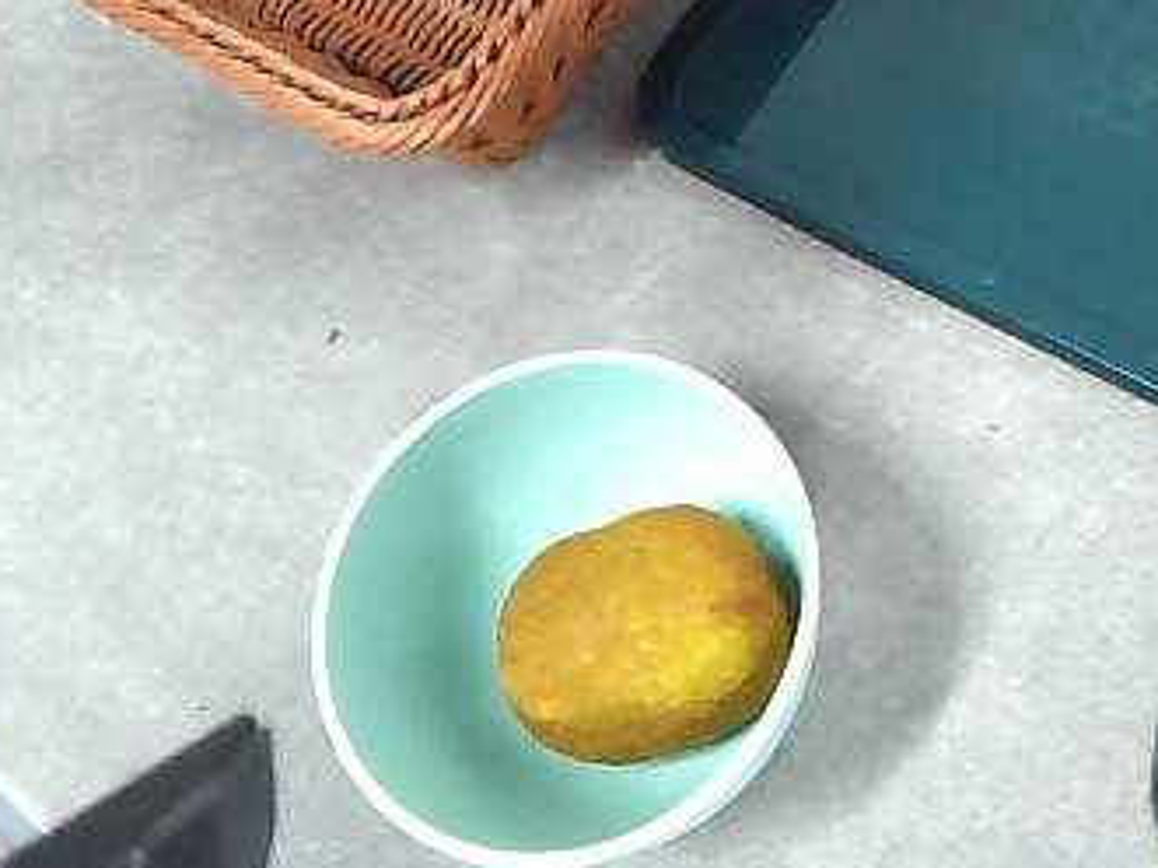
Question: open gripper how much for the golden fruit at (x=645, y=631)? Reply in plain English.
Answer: The golden fruit at (x=645, y=631) is approximately 2.7 inches in width.

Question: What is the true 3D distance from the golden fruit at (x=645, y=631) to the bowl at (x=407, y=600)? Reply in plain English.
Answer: The golden fruit at (x=645, y=631) and the bowl at (x=407, y=600) sit about 2.6 inches from each other.

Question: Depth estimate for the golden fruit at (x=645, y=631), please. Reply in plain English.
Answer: The golden fruit at (x=645, y=631) sits 13.9 inches from the camera.

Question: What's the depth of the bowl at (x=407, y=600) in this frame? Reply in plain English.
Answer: The bowl at (x=407, y=600) has a depth from the camera of 15.1 inches.

